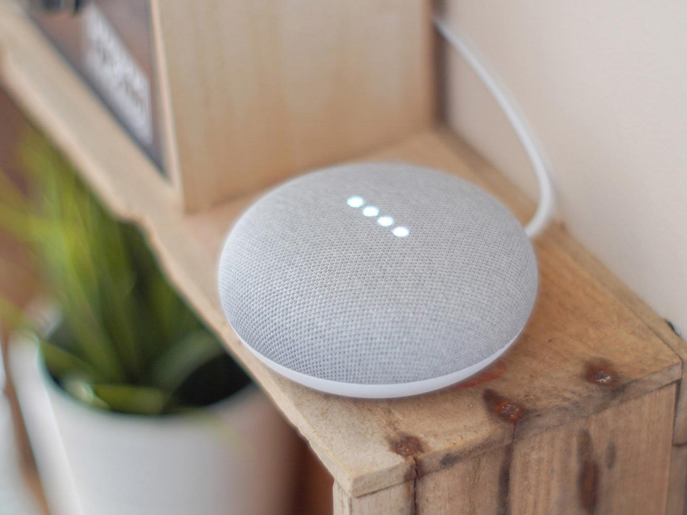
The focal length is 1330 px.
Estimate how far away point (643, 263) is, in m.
0.447
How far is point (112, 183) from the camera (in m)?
0.521
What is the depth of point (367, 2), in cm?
49.3
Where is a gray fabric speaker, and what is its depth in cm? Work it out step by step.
Position in the image: (378, 279)
Opposite edges: (218, 279), (534, 279)
Size in pixels = 534 - 218 = 316 px
Real size: about 9.6 cm
Distance from the camera = focal length * real size / size in pixels = 1330 * 9.6 / 316 = 40.4 cm
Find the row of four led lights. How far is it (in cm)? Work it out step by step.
Position in the image: (376, 213)
Opposite edges: (347, 198), (406, 234)
Size in pixels = sqrt((406 - 347)^2 + (234 - 198)^2) = 69 px
Real size: about 2.2 cm
Distance from the camera = focal length * real size / size in pixels = 1330 * 2.2 / 69 = 42.4 cm
